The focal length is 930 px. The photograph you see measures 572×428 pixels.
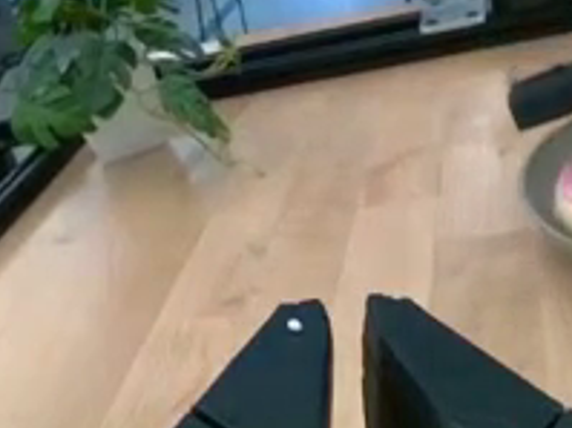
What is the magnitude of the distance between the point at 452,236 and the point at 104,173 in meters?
0.299

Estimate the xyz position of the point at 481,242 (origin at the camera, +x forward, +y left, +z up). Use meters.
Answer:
(0.453, -0.093, -0.013)

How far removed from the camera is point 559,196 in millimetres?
420

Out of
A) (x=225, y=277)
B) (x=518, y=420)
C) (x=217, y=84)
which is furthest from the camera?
(x=217, y=84)

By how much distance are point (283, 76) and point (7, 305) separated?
312 millimetres

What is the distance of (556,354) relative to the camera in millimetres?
366

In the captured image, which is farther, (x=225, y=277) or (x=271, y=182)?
(x=271, y=182)

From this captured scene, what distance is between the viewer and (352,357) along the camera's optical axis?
15.72 inches

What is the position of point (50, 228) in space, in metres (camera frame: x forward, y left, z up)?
(0.611, 0.156, -0.009)

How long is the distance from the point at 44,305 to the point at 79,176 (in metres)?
0.182

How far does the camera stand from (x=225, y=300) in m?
0.468

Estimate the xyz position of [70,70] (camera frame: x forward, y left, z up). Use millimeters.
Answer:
(629, 148, 99)

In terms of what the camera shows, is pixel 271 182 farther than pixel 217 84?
No

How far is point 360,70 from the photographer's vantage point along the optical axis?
2.377ft

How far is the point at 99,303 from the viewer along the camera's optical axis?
49.9cm

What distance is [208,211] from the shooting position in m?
0.570

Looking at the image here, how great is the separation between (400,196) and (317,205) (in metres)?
0.050

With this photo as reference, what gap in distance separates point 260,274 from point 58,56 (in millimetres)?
252

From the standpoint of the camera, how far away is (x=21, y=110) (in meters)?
0.634

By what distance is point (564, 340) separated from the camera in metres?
0.372

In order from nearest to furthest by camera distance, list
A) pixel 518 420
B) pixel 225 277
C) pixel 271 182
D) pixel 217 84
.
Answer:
pixel 518 420, pixel 225 277, pixel 271 182, pixel 217 84

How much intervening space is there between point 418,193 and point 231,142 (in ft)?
0.507
